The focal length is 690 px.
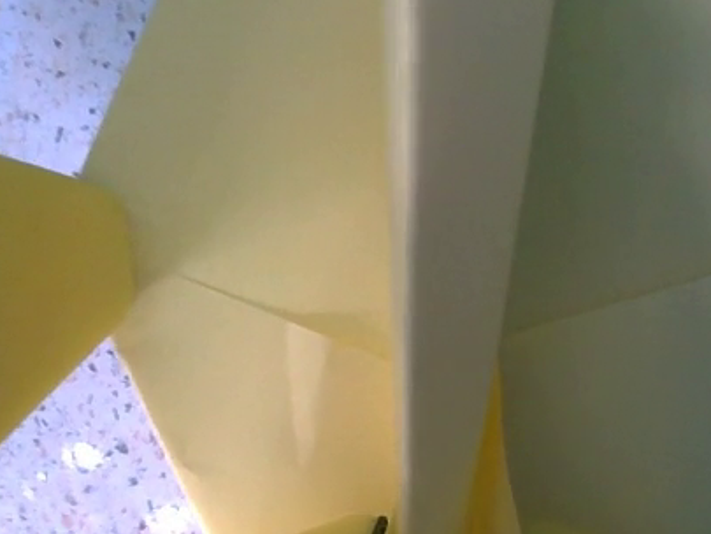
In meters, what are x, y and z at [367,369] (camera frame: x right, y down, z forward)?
(0.002, 0.017, 0.113)

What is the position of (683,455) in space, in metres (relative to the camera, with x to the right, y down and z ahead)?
(0.041, 0.024, 0.081)

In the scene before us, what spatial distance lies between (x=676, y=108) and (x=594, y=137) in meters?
0.011

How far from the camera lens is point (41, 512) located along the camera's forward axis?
185mm

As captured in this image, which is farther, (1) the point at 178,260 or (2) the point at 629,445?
(1) the point at 178,260

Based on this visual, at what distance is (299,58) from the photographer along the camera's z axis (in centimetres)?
11.9

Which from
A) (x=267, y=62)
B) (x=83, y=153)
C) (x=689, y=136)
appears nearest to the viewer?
(x=689, y=136)

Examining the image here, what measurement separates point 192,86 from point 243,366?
0.171 ft

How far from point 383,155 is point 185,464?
76 mm

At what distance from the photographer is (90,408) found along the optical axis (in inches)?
6.66

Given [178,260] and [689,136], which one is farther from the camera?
[178,260]

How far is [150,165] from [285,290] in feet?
0.123

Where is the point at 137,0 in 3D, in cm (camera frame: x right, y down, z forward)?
(-4.7, -5.7, 15.6)

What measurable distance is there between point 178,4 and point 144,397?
0.077m

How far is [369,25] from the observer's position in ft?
0.365

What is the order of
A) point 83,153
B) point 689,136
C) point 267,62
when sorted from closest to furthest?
point 689,136 → point 267,62 → point 83,153

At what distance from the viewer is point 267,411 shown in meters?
0.128

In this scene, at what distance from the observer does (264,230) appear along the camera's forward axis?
0.125m

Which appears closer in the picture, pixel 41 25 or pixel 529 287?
pixel 529 287

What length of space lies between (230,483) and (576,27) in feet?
0.334

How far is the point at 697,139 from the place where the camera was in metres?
0.080

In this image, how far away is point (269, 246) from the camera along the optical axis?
0.124 m

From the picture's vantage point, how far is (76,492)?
17.4 cm
